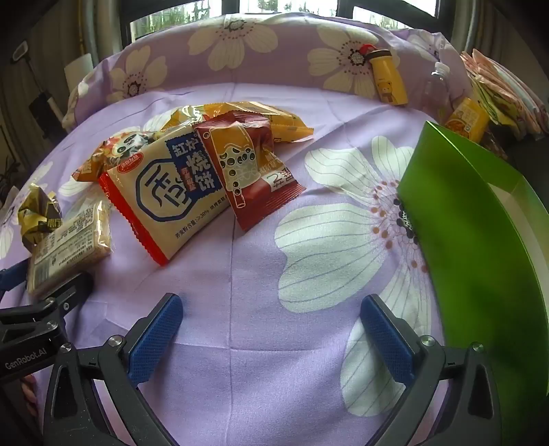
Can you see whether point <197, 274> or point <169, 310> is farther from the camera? The more distant is point <197, 274>.
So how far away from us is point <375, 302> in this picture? Close to 9.1 cm.
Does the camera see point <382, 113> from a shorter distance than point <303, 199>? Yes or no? No
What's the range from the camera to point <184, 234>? It's roughly 12.3 cm from the lens.
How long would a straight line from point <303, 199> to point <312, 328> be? Roughly 9.0 cm.
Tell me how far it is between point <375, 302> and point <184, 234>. Straight line: 11.4 cm.
